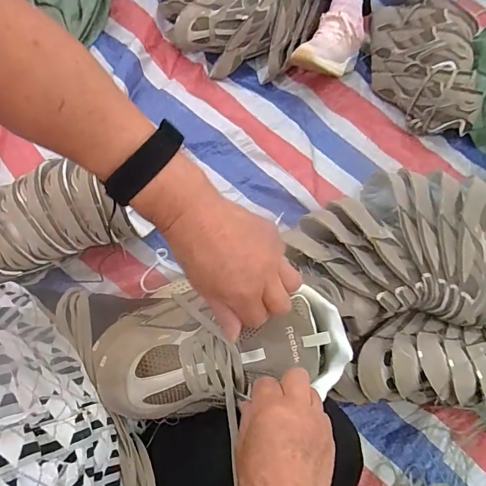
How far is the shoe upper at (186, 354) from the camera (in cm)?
40.4
